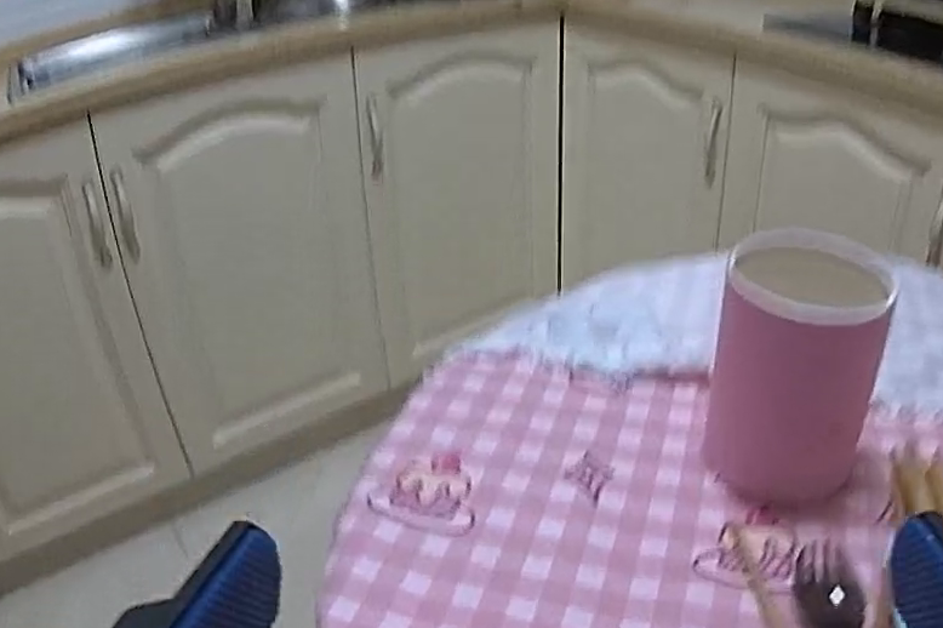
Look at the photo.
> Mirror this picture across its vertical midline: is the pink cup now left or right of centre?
Left.
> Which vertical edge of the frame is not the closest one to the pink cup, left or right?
Left.
